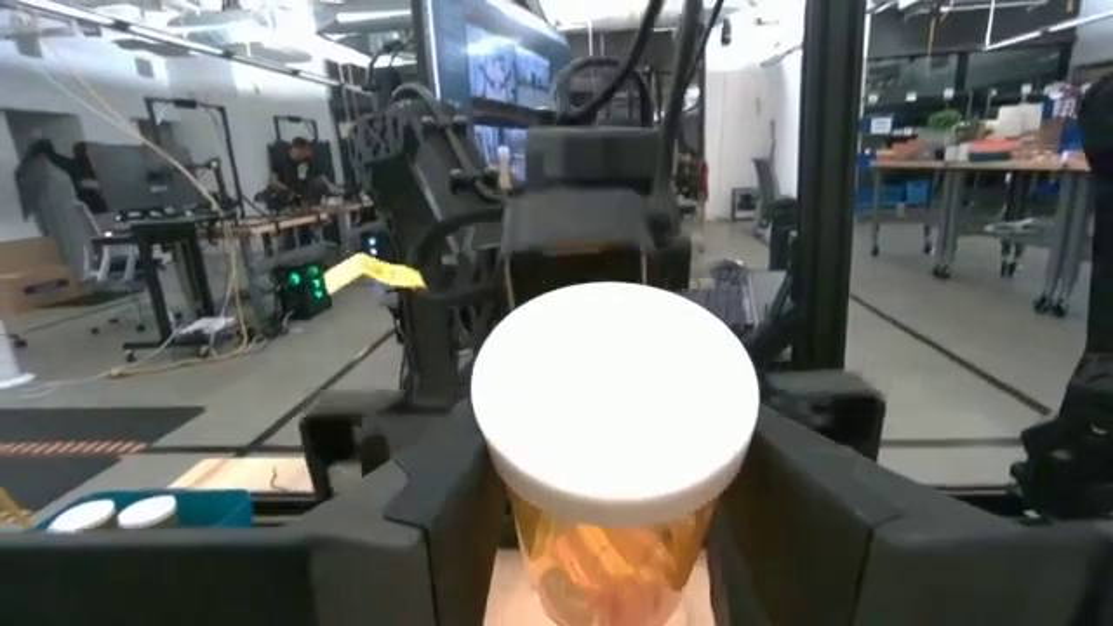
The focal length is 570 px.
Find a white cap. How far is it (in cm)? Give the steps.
Pixel: (616, 379)
Edges: (473, 405), (757, 405)
Size in the image = 757 - 473 = 284 px
Actual size ~ 4.2 cm
Distance = focal length * actual size / size in the image = 570 * 4.2 / 284 = 8.4 cm
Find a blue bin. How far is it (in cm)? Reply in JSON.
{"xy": [211, 510], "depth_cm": 55.8}
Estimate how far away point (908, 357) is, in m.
3.121
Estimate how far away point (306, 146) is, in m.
4.872
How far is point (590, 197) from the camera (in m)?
0.204
